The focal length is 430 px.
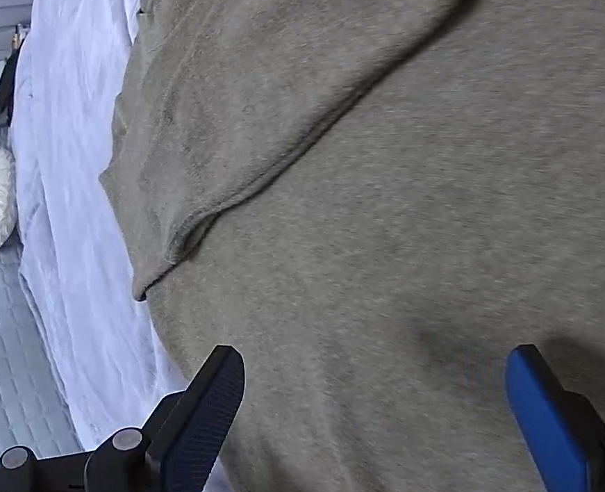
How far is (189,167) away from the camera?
26.1 cm

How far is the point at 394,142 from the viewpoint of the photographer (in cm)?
14.6

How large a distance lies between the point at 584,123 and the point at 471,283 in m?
0.063

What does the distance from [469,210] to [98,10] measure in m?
0.472

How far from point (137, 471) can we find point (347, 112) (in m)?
0.142

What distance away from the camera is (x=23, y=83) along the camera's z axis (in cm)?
98.7

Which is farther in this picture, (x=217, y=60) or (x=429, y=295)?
(x=217, y=60)

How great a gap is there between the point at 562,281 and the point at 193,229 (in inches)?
8.65

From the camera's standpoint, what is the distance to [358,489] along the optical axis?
0.193 meters

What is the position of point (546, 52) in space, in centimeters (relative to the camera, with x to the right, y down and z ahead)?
(6.7, -5.6, 9.8)

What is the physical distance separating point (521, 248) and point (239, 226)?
155 mm

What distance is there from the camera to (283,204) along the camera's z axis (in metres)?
0.201

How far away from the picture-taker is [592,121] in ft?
0.302

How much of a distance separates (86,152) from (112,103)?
0.306 ft

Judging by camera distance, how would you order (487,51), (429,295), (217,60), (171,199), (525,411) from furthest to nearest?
(171,199) > (217,60) > (429,295) > (487,51) > (525,411)

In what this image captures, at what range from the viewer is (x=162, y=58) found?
0.875 feet

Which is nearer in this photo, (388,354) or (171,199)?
(388,354)

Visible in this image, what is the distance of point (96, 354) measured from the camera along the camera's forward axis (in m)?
0.567

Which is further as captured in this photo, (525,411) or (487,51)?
(487,51)

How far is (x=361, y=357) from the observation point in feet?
0.582

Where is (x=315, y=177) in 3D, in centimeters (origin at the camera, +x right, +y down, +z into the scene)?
(0.5, -2.9, 18.1)

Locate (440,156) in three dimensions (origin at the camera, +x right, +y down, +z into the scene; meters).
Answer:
(0.045, -0.030, 0.134)

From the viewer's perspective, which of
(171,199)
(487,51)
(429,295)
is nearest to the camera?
(487,51)
